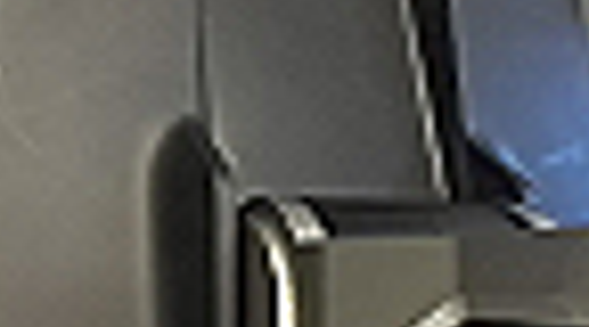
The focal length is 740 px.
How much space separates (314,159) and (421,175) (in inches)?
3.53

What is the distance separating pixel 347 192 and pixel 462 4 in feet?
0.55

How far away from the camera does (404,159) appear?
21.71 inches

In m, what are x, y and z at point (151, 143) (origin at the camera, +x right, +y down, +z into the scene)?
(-0.083, -0.012, 0.426)

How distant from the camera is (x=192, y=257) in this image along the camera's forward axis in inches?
15.63

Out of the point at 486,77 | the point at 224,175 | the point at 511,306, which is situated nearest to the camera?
the point at 511,306

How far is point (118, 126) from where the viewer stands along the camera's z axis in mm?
422

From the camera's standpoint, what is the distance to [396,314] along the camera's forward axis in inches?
12.46

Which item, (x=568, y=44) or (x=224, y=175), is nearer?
(x=224, y=175)

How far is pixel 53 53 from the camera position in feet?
1.38

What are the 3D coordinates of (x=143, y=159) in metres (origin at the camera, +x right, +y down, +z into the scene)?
(-0.087, -0.002, 0.421)

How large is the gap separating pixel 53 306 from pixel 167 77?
150 mm

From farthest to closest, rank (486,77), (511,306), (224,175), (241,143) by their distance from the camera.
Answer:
(486,77), (241,143), (224,175), (511,306)

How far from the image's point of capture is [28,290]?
0.38 metres

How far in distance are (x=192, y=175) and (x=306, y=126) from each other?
12.9 centimetres

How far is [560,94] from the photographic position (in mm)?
588

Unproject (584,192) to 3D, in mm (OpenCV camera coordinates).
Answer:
(214, 23, 573)

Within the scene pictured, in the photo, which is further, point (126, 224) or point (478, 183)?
point (478, 183)

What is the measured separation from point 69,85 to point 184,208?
3.79 inches

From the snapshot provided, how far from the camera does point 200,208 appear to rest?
399 mm

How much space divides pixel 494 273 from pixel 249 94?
257 mm

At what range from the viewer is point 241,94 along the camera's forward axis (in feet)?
1.64

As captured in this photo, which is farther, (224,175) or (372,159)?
(372,159)
